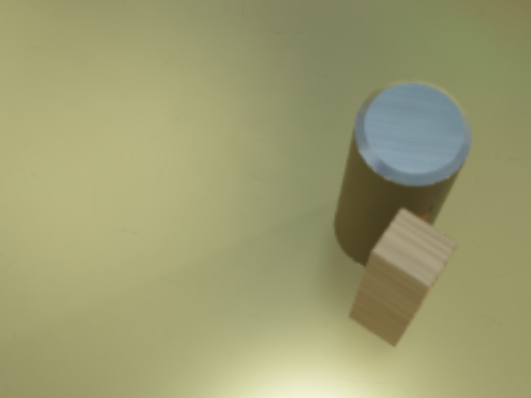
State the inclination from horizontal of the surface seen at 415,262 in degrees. 1 deg.
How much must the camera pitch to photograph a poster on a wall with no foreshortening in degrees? 68 deg.
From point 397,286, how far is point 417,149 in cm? 6.5 cm.
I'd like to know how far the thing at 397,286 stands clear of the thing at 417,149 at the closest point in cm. 0.5 cm.
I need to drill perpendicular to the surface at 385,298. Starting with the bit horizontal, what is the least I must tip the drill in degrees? 0 deg.
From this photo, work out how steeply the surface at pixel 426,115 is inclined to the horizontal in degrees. 0 deg.
